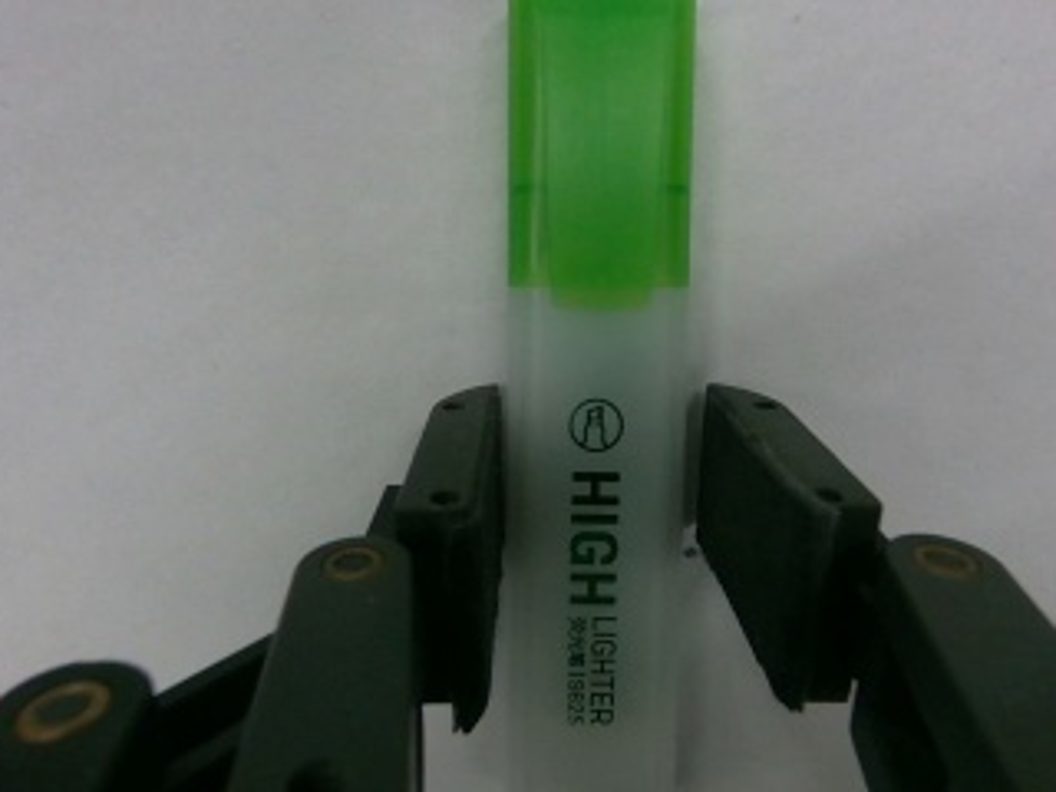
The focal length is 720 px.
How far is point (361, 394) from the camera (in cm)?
11.2
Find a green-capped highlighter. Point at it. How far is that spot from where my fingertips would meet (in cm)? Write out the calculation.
Where the fingertips would meet: pixel (605, 443), depth ≈ 11.4 cm
Green-capped highlighter: pixel (598, 51), depth ≈ 8.0 cm
Forward = object depth - fingertip depth = 8.0 - 11.4 = -3.4 cm
Right of the fingertips ≈ -0.4 cm
Down from the fingertips ≈ -4.6 cm
Straight-line distance = √(forward² + right² + down²) = √((-3.4)² + (-0.4)² + (-4.6)²) = 5.7 cm
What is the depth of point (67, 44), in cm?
10.4
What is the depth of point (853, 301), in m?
0.109
